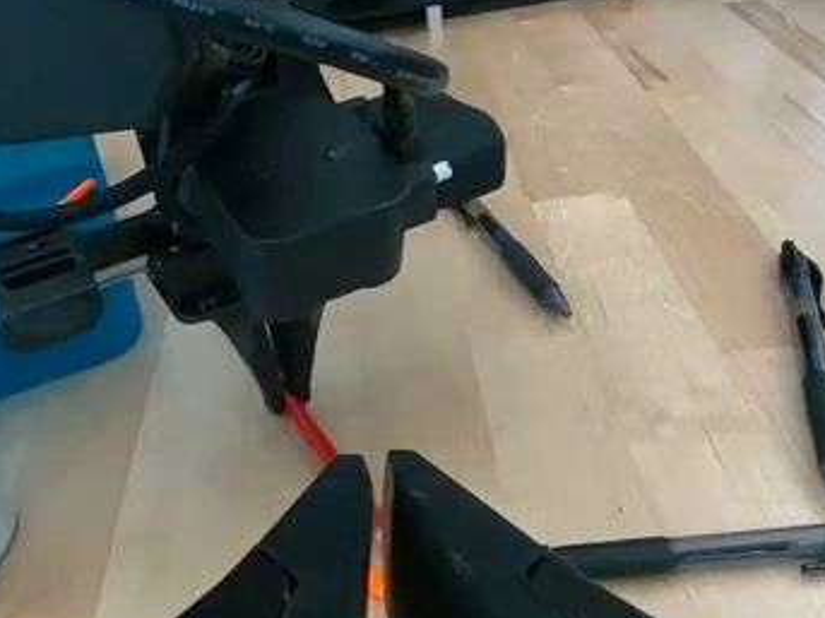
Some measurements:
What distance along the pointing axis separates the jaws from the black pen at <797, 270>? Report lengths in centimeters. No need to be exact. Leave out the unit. 22
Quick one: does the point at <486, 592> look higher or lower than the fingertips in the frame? lower
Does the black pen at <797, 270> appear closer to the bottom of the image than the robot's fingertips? no
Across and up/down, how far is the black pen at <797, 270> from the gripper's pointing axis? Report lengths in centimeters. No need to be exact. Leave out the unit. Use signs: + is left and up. [-19, -2]
